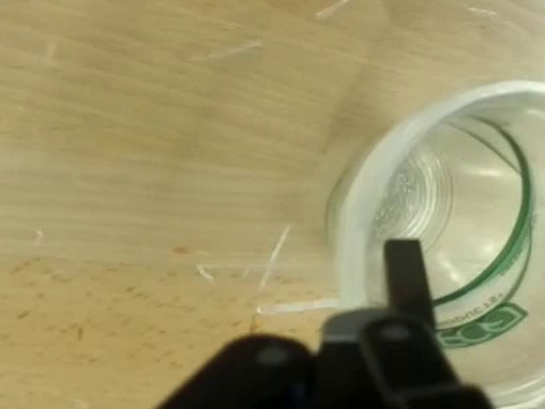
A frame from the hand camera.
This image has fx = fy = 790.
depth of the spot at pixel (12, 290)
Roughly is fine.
Roughly 12 inches.
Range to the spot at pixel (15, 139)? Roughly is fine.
Roughly 12 inches.
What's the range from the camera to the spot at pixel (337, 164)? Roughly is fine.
Roughly 13 inches.
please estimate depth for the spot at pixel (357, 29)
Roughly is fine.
Roughly 12 inches.
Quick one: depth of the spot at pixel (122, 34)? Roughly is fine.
Roughly 12 inches.
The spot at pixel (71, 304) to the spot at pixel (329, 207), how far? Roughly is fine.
Roughly 4 inches.
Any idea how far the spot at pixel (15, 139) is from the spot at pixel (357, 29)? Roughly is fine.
Roughly 5 inches.
